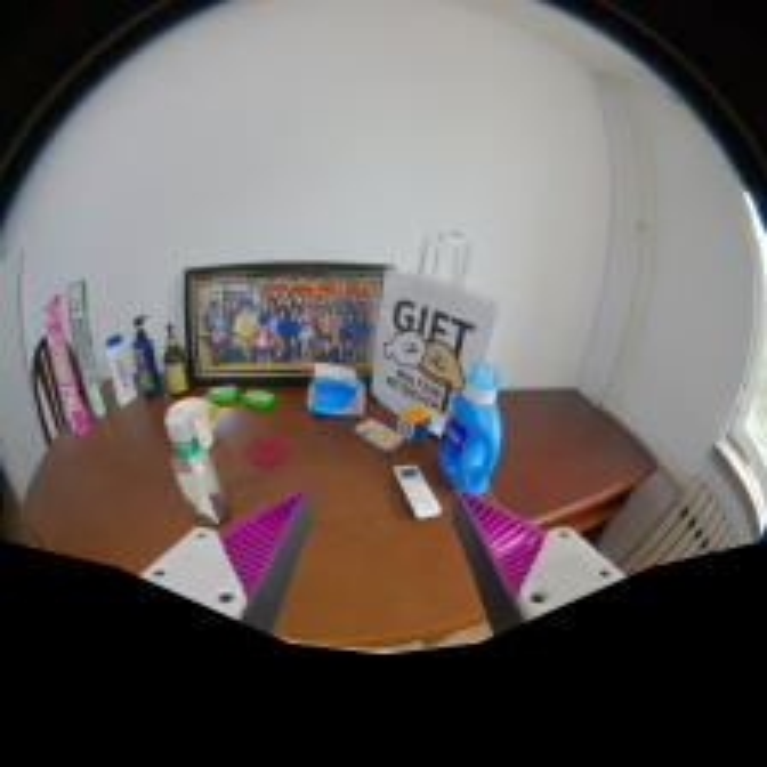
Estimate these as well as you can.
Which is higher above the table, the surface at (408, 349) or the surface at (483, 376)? The surface at (483, 376)
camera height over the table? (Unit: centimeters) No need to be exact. 42 cm
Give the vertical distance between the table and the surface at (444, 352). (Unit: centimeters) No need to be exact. 20 cm
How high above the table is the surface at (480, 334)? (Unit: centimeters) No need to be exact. 27 cm
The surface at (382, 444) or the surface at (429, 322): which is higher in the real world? The surface at (429, 322)
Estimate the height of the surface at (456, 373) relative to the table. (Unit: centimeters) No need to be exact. 17 cm
